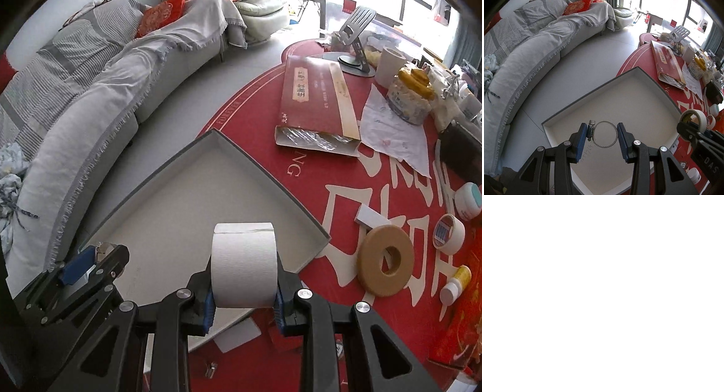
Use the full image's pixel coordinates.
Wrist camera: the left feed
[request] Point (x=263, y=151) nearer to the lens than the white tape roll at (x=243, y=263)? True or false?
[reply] false
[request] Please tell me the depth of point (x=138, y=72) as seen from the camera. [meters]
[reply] Roughly 0.628 m from the viewpoint.
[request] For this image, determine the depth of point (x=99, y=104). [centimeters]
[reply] I'd estimate 54.7 cm.
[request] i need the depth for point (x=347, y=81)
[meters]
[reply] 0.323 m from the camera.
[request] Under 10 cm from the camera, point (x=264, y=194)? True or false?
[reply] false
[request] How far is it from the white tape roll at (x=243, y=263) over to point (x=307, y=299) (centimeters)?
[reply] Around 3.3 cm.
